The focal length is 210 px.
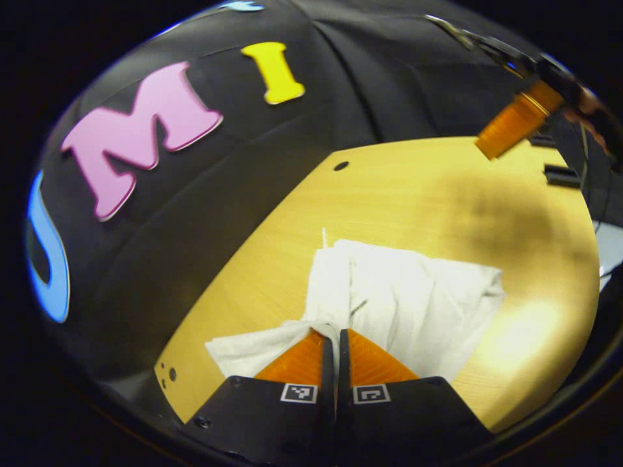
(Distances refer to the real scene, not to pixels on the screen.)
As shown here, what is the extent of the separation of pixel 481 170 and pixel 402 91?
55.7 cm

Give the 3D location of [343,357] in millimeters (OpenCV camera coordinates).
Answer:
(15, 78, 95)

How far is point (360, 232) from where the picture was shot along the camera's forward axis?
355mm

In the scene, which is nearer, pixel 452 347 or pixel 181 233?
pixel 452 347

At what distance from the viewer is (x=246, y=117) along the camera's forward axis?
1.517ft

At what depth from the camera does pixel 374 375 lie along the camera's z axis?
0.236ft

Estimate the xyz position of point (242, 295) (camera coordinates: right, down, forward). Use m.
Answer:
(-0.149, 0.146, 0.404)

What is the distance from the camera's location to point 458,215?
259 millimetres

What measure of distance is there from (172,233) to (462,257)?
552 millimetres

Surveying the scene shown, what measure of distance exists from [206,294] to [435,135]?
102.7 cm

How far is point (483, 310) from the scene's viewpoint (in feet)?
0.430

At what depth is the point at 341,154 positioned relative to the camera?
2.409ft

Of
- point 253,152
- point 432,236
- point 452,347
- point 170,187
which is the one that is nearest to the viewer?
point 452,347

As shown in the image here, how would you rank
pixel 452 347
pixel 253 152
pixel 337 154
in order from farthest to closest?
1. pixel 337 154
2. pixel 253 152
3. pixel 452 347

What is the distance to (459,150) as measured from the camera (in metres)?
0.381

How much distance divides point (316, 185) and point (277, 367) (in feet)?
1.911

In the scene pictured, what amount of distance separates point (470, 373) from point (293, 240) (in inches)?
16.29

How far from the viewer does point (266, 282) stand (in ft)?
1.293

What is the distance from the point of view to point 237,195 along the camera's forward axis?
1.715ft

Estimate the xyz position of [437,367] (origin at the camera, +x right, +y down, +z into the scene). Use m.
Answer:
(0.105, 0.134, 0.119)

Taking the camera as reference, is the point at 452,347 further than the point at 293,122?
No

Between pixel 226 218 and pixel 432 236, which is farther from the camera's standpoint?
pixel 226 218

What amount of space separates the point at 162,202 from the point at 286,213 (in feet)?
1.090
